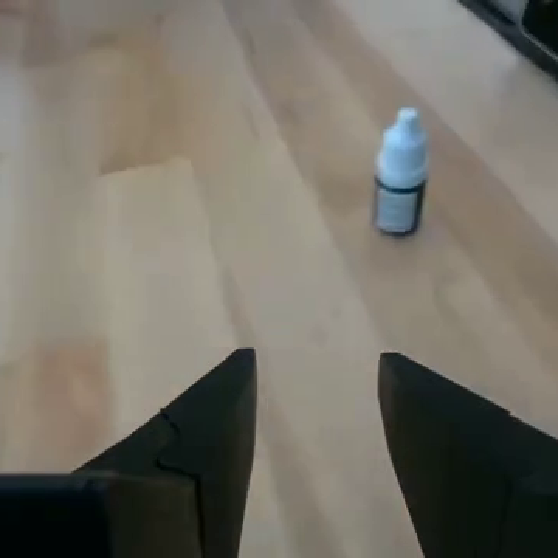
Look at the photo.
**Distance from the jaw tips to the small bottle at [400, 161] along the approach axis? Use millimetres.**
Around 81 mm to go.

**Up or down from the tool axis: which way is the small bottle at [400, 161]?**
You'd move up.

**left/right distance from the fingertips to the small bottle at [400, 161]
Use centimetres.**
Estimate: 3.4 cm to the right.

